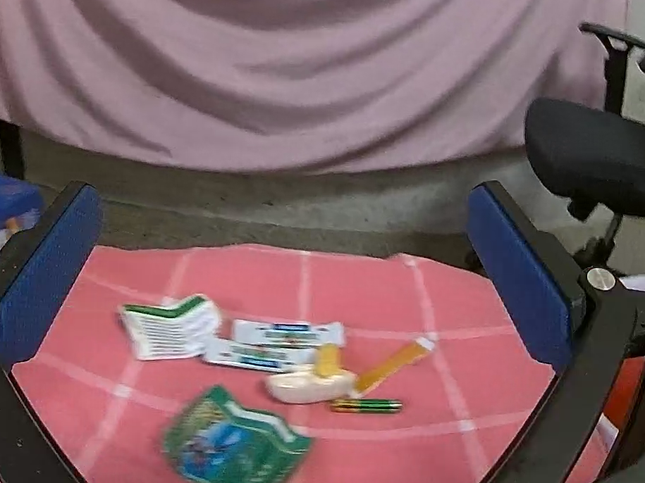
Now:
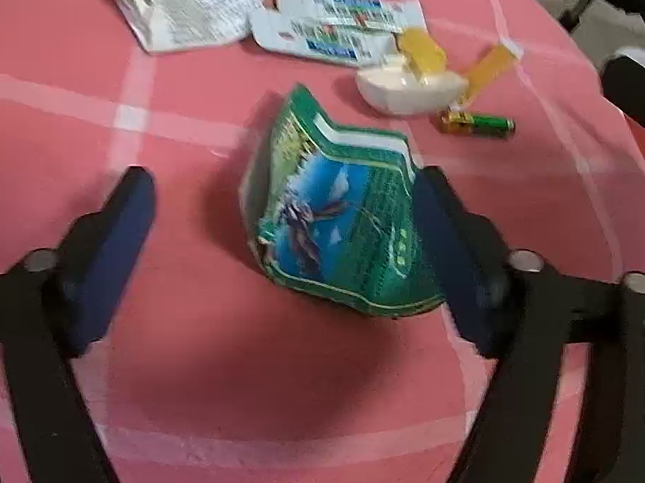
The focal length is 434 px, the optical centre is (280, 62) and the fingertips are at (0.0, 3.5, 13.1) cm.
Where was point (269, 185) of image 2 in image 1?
[183, 432]
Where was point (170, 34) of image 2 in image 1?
[153, 351]
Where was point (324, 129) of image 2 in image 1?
[232, 409]
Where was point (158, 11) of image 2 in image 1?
[147, 338]
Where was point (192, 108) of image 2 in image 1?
[158, 390]
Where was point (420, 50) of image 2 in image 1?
[327, 359]
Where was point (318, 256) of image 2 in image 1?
[206, 468]
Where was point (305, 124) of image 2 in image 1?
[219, 405]
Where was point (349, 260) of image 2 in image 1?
[221, 475]
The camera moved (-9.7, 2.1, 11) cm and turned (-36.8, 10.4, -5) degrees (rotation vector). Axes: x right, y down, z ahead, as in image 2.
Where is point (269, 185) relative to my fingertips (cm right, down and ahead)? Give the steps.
Same point in image 1: (183, 432)
Lens distortion: too large to triangulate
Estimated depth: about 12.4 cm
Right of the camera = (x - centre x) * depth / focal length = (269 - 280) * 12.4 / 434 = -0.3 cm
Down from the camera = (y - centre y) * depth / focal length = (185 - 62) * 12.4 / 434 = 3.5 cm
From the fingertips = (right, down, depth) - fingertips = (-0.3, 3.5, 12.4) - (0.0, 3.5, 13.1) = (-0.3, 0.0, -0.7) cm
Is that point where the fingertips would close? yes
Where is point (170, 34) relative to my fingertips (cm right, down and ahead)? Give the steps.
Same point in image 1: (153, 351)
Lens distortion: too large to triangulate
Estimated depth: about 16.2 cm
Right of the camera = (x - centre x) * depth / focal length = (170 - 280) * 16.2 / 434 = -4.1 cm
Down from the camera = (y - centre y) * depth / focal length = (34 - 62) * 16.2 / 434 = -1.0 cm
From the fingertips = (right, down, depth) - fingertips = (-4.1, -1.0, 16.2) - (0.0, 3.5, 13.1) = (-4.1, -4.5, 3.1) cm
Is that point where the fingertips would close? no
